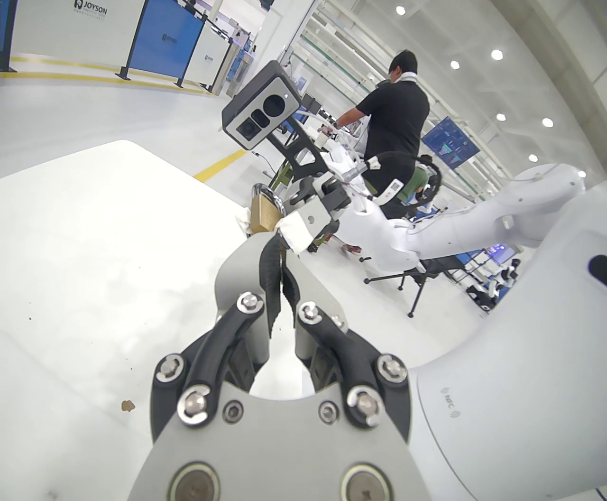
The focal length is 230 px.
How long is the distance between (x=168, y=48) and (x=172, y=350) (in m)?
4.19

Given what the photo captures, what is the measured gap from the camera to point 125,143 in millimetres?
577

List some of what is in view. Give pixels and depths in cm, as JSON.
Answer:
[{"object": "brass padlock", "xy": [262, 213], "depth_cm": 14.2}]

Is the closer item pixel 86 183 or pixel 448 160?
pixel 86 183

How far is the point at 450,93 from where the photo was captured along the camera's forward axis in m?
4.45

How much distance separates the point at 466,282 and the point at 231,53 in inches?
260.02

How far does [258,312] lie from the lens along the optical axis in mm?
84

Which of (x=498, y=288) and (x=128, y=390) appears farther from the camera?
(x=498, y=288)

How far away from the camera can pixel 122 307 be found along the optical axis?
1.015 feet

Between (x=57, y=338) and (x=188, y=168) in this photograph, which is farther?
(x=188, y=168)

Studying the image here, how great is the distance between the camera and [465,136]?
459.7 cm

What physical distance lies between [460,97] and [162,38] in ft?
18.08

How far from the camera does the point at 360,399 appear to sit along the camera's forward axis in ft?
0.20

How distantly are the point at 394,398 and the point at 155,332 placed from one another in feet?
1.10

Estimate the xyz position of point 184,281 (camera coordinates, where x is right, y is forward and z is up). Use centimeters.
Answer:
(-18.3, 40.0, -5.1)

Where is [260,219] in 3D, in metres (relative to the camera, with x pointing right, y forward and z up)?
(-0.016, 0.137, 0.020)

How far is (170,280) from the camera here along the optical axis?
15.16 inches

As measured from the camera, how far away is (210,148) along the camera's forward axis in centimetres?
259.9
